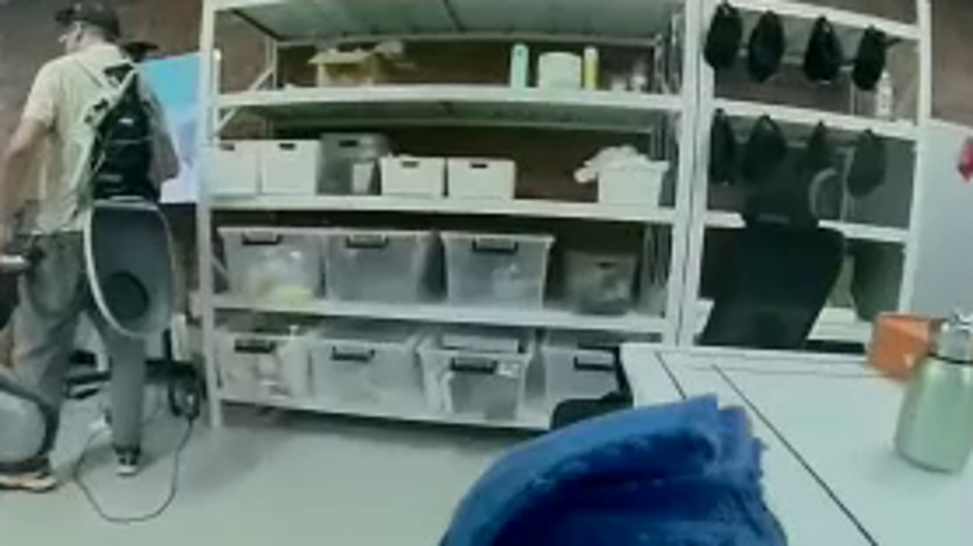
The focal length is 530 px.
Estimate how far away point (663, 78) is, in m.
2.363
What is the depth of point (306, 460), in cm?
200.1
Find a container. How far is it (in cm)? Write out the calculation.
Position in the image: (488, 267)
Endpoints: (444, 268), (542, 272)
Span in the image = sqrt((542 - 444)**2 + (272 - 268)**2) = 98 px
Real span ~ 37.9 cm
Depth = focal length * real span / span in the image = 530 * 37.9 / 98 = 205.0 cm
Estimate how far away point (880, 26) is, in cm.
172.0
